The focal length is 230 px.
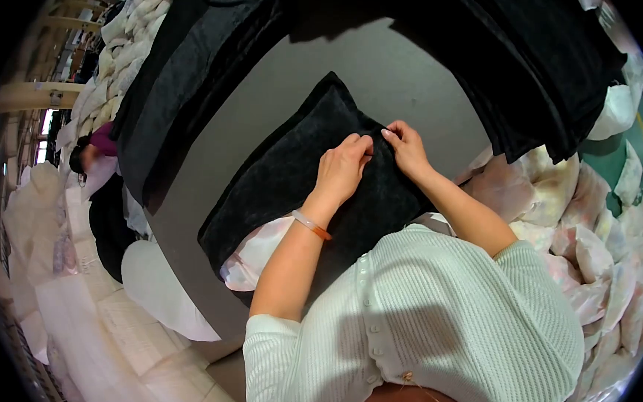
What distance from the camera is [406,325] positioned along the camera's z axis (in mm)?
193

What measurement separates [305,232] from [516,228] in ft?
3.87

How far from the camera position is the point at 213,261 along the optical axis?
0.46m

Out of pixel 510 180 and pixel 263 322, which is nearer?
pixel 263 322

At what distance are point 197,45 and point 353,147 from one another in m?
0.60

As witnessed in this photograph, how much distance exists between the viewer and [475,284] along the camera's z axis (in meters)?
0.18

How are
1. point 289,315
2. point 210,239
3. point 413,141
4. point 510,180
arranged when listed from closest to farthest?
point 289,315
point 413,141
point 210,239
point 510,180

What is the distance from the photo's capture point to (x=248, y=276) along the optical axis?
448 mm

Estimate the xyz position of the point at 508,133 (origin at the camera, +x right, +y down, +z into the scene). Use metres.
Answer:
(0.403, -0.152, 0.352)

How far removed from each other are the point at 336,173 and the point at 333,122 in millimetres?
115

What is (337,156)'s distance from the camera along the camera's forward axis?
333mm

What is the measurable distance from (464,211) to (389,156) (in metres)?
0.16

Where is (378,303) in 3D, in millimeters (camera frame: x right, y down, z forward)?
(64, 116, 233)

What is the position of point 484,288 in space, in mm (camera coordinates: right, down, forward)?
(161, 86, 171)

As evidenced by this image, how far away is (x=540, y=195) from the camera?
71.5 cm

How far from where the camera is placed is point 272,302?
0.30 metres

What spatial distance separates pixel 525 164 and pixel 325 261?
1113 millimetres

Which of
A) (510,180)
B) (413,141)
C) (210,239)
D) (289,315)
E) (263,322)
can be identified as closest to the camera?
(263,322)

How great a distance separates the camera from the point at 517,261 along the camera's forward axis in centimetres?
20.1

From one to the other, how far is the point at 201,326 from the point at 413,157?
1368 mm

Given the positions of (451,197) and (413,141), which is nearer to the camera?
(451,197)

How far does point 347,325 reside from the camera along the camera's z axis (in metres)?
0.23

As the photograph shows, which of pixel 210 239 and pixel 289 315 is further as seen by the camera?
pixel 210 239
